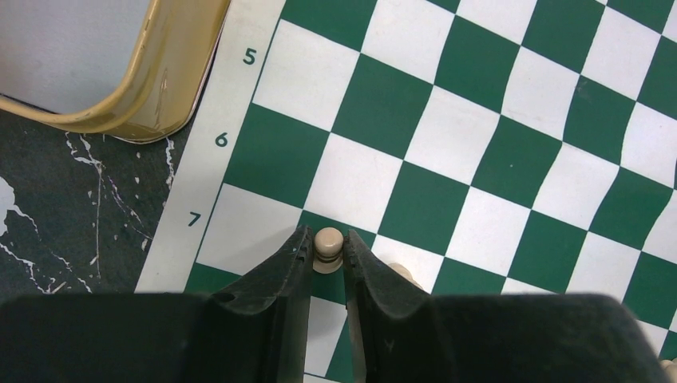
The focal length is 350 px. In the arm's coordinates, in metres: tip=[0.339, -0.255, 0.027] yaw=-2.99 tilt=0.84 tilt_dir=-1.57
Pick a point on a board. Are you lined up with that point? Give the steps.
Board: pixel (452, 127)
Going straight down, the gripper lands at: (326, 235)
Error right in the image ≈ 0.062 m
Error up in the image ≈ 0.049 m
Image right, in the arm's axes = (cos(yaw), sin(yaw)) = (cos(-2.99), sin(-2.99)) = (-0.989, -0.151)
Image up, in the arm's axes = (-sin(yaw), cos(yaw)) = (0.151, -0.989)
Move = error right × image right + error up × image up = 0.062 × (-0.989, -0.151) + 0.049 × (0.151, -0.989) = (-0.054, -0.058) m
Target = tip + move = (0.339, -0.255) + (-0.054, -0.058) = (0.285, -0.313) m
Length of the move = √((-0.054)² + (-0.058)²) = 0.079 m
Lined up (within 0.02 m)? 0.079 ≥ 0.02, so no
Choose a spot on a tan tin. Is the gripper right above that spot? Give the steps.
Tan tin: pixel (147, 109)
Going straight down, the gripper lands at: (326, 235)
Error right in the image ≈ -0.062 m
Error up in the image ≈ 0.046 m
Image right, in the arm's axes = (cos(yaw), sin(yaw)) = (cos(-2.99), sin(-2.99)) = (-0.989, -0.151)
Image up, in the arm's axes = (-sin(yaw), cos(yaw)) = (0.151, -0.989)
Move = error right × image right + error up × image up = -0.062 × (-0.989, -0.151) + 0.046 × (0.151, -0.989) = (0.068, -0.036) m
Target = tip + move = (0.339, -0.255) + (0.068, -0.036) = (0.407, -0.291) m
Length of the move = √(0.068² + (-0.036)²) = 0.077 m
Lined up (within 0.02 m)? 0.077 ≥ 0.02, so no
